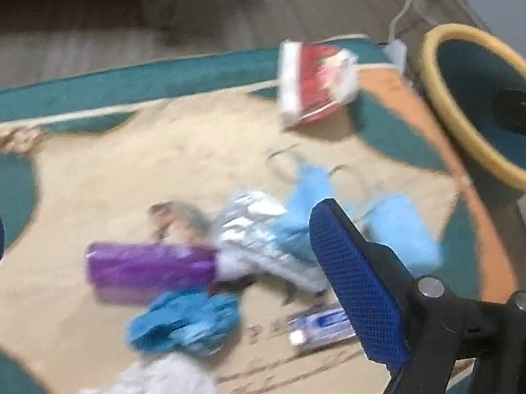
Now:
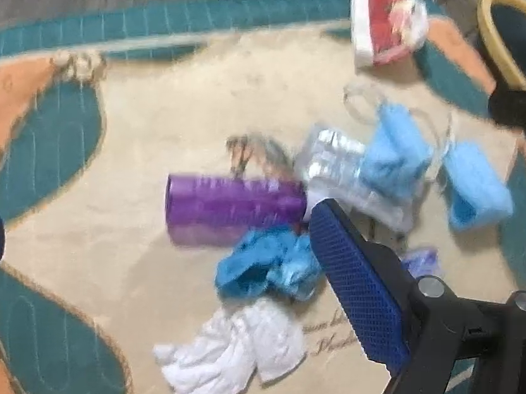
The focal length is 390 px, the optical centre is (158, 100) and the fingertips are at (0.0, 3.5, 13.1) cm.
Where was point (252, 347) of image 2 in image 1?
out of view
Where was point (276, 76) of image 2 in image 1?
[202, 141]
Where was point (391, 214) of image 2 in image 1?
[305, 274]
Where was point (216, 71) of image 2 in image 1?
[144, 138]
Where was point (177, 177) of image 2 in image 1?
[99, 245]
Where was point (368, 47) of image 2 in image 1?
[294, 107]
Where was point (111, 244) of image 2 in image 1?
[45, 301]
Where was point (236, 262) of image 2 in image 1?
[145, 322]
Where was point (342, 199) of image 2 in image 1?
[255, 262]
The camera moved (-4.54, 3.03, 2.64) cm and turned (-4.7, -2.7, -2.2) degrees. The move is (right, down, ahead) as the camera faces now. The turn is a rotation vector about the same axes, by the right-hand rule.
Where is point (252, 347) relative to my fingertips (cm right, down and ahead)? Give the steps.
In image 1: out of view, so can't triangulate
Depth ≈ 18.2 cm
Right of the camera ≈ 5.2 cm
Down from the camera ≈ 13.8 cm
From the fingertips = (right, down, depth) − fingertips = (5.2, 13.8, 18.2) − (0.0, 3.5, 13.1) = (5.2, 10.3, 5.1) cm
If I closed now, would that point be between the fingertips? no
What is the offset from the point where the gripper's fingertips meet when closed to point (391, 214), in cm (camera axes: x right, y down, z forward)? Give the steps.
In image 1: (305, 274)
Lens distortion: too large to triangulate
Depth ≈ 21.8 cm
Right of the camera ≈ 15.5 cm
Down from the camera ≈ 7.6 cm
From the fingertips = (right, down, depth) − fingertips = (15.5, 7.6, 21.8) − (0.0, 3.5, 13.1) = (15.5, 4.1, 8.7) cm
If I closed now, would that point be between the fingertips? no
